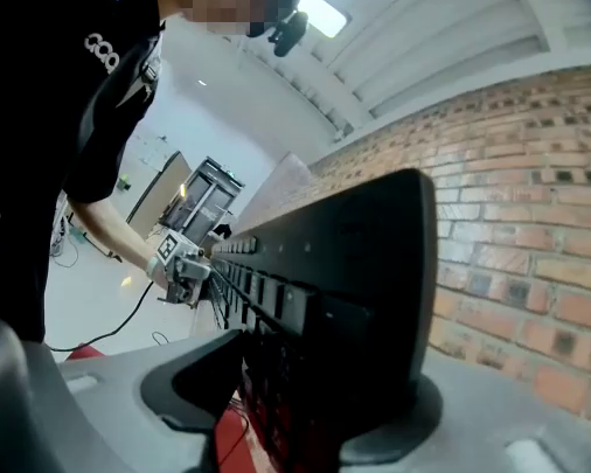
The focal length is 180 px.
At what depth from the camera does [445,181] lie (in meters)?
0.451

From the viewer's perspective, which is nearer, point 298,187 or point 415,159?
point 415,159

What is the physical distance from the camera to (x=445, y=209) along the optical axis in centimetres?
40.6

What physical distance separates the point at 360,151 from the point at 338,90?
0.838m

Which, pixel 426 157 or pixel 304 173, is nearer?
pixel 426 157

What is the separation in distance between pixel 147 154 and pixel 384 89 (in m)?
2.639

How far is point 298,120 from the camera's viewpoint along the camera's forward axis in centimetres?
181.6

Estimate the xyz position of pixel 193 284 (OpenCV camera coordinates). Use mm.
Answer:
(-229, 106, 352)

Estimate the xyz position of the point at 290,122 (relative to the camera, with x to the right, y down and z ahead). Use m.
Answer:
(-0.053, -1.317, 1.835)

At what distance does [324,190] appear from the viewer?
47.07 inches

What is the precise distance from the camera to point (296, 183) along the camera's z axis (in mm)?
1998

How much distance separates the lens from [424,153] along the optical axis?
59.5cm

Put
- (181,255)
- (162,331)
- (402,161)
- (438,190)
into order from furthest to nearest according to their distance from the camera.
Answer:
1. (162,331)
2. (402,161)
3. (438,190)
4. (181,255)

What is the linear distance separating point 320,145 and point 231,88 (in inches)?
51.51

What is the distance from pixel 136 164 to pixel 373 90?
272.2cm

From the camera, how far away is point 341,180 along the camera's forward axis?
1.075 metres

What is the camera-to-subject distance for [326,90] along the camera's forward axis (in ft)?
4.648

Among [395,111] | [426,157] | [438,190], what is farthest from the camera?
[395,111]

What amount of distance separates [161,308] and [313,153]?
108.06 inches

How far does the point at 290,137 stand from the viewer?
1.939m

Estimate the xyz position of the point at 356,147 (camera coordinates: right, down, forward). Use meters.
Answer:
(0.461, -0.668, 1.219)

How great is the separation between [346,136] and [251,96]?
1203mm

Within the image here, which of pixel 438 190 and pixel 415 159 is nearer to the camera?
pixel 438 190
